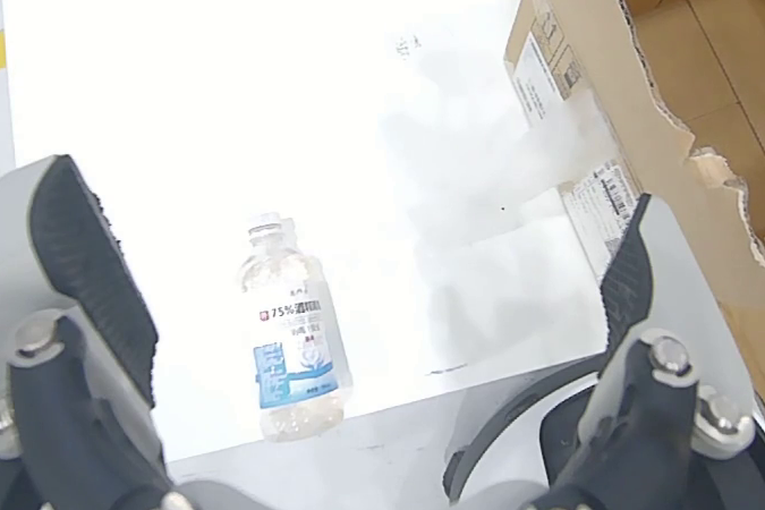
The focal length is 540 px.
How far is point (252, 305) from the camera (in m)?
0.436
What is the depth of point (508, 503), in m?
0.063
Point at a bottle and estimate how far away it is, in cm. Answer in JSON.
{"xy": [292, 343], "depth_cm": 42.1}
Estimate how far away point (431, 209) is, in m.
0.455
